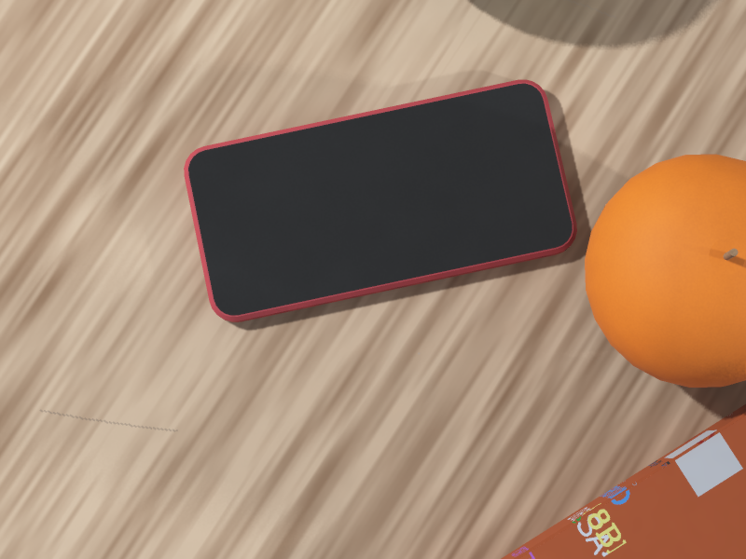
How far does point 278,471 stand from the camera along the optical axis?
551mm

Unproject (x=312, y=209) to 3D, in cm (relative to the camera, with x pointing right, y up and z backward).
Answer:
(-2.3, 2.7, -55.5)

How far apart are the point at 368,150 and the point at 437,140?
2.7cm

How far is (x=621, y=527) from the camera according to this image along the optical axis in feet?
1.710

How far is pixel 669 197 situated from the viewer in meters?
0.492

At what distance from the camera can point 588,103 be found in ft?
1.858

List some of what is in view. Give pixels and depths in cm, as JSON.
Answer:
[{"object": "phone", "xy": [379, 200], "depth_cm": 55.5}]

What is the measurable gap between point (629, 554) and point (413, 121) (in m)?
0.180

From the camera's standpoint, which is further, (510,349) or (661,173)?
(510,349)

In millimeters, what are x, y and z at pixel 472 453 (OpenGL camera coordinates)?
(38, -66, -551)

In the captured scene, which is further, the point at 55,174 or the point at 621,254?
the point at 55,174

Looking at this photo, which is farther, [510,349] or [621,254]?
[510,349]

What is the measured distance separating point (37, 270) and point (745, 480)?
276mm

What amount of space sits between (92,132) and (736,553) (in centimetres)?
28.8

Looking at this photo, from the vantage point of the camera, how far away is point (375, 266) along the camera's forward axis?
1.810ft

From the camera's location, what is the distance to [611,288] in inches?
19.68

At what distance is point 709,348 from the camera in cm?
48.8

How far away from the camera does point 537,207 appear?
0.554 m
